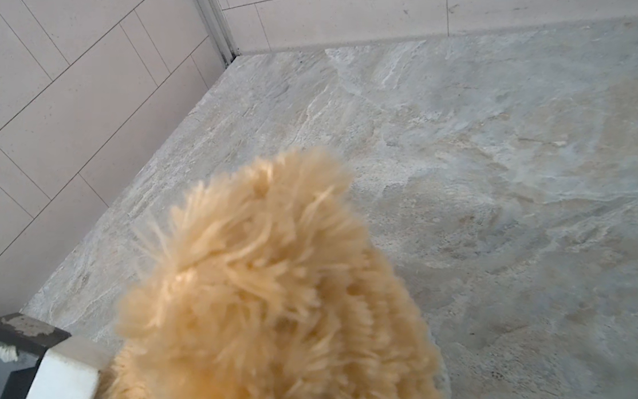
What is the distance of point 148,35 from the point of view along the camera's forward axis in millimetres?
632

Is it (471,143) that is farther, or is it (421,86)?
(421,86)

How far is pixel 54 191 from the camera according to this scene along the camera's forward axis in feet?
1.742

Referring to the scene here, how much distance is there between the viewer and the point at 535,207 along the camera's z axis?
37.0 cm

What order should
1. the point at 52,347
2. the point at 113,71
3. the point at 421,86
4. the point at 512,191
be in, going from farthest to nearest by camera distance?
the point at 113,71, the point at 421,86, the point at 512,191, the point at 52,347

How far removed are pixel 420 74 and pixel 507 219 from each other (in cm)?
22.9

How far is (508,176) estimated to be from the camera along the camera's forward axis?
0.396m

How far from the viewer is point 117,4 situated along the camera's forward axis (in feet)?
1.890

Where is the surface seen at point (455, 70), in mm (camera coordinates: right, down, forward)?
(149, -140, 514)

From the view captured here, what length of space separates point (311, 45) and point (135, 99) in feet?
1.065

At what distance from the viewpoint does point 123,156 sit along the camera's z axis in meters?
0.625

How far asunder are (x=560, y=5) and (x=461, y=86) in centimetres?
14.3

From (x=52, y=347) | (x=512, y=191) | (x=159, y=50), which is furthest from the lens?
(x=159, y=50)

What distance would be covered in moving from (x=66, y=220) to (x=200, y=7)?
446 mm

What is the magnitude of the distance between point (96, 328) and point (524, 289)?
41.0cm

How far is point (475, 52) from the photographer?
1.722ft

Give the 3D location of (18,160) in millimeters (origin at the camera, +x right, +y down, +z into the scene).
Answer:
(-442, -56, 480)

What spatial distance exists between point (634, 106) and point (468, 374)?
0.889 ft

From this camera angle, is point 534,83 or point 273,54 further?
point 273,54

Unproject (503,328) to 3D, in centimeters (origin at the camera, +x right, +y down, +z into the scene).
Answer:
(12.2, 8.5, 31.2)

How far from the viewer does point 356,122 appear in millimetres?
504

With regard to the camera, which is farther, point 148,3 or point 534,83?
point 148,3

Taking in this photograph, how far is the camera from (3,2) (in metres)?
0.440
